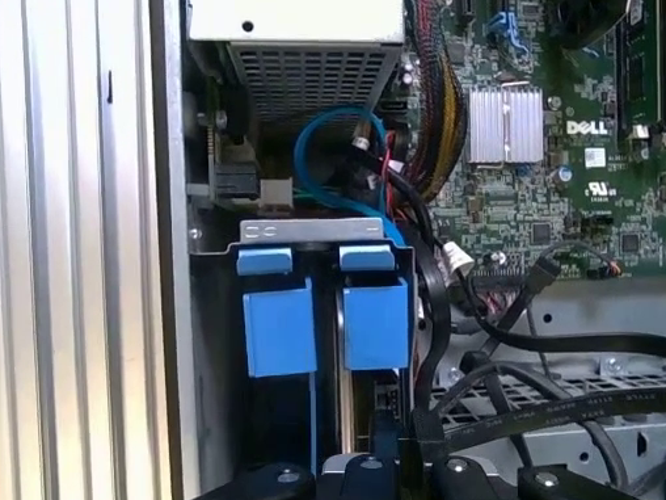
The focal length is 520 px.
camera-to-connector located at (x=428, y=428) distance (cm) = 13.2
nearer item, the surface at (x=173, y=438) vs the surface at (x=0, y=463) = surface at (x=173, y=438)
lens-to-disk located at (x=374, y=324) distance (cm) = 16.1
the surface at (x=455, y=175)-the surface at (x=380, y=156) closer to camera = surface at (x=380, y=156)
camera depth of the surface at (x=237, y=198) (cm) = 18.5
